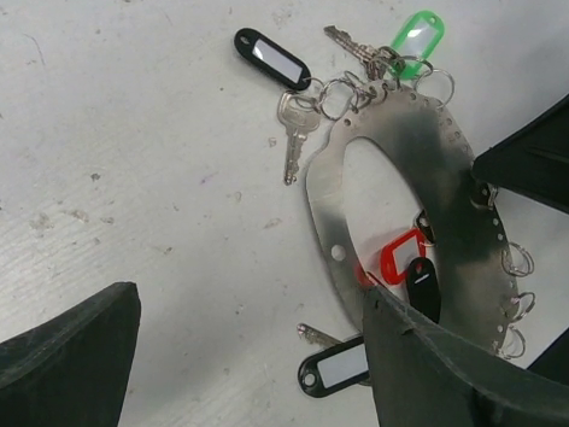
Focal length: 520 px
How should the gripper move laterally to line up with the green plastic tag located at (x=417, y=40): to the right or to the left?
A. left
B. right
B

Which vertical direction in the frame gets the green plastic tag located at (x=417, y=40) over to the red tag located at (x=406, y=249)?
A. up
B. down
B

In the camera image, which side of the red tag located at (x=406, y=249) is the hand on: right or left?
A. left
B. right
A

